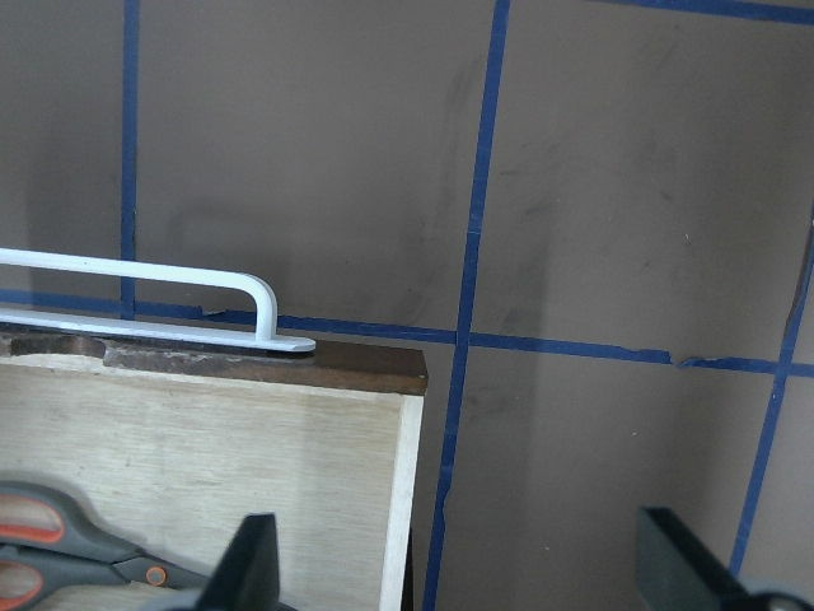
(1) Which is closer to your fingertips, the white bar handle or the scissors?
Solution: the white bar handle
